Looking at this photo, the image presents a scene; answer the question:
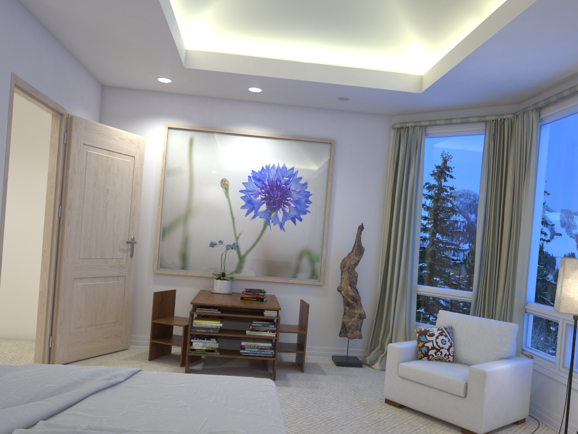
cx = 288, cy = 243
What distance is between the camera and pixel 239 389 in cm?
218

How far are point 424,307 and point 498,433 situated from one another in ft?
5.30

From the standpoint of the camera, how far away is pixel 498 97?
420 centimetres

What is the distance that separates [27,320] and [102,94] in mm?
2304

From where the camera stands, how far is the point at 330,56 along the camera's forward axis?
4.26 meters

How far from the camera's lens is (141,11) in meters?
3.07

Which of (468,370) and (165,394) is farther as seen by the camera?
(468,370)

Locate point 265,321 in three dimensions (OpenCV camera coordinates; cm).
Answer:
(-20, 65, 417)

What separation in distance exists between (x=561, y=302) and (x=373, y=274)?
2.37m

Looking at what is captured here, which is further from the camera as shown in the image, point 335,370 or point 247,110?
point 247,110

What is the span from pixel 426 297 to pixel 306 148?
6.14ft

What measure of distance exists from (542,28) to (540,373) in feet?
7.90

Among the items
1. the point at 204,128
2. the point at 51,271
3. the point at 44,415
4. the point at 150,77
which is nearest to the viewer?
the point at 44,415

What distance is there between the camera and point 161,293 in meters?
4.51

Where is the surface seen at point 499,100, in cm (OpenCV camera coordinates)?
(181, -123, 429)

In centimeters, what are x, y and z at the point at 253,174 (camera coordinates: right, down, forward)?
(-36, -69, 497)

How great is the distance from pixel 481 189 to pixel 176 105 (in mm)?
2981

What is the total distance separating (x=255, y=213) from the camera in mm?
4980

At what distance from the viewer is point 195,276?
4.95m

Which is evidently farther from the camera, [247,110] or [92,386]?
[247,110]

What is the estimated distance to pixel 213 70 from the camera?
4103mm

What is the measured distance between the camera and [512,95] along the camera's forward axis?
411cm

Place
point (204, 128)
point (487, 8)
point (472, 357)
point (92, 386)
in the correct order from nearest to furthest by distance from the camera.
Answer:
point (92, 386)
point (487, 8)
point (472, 357)
point (204, 128)
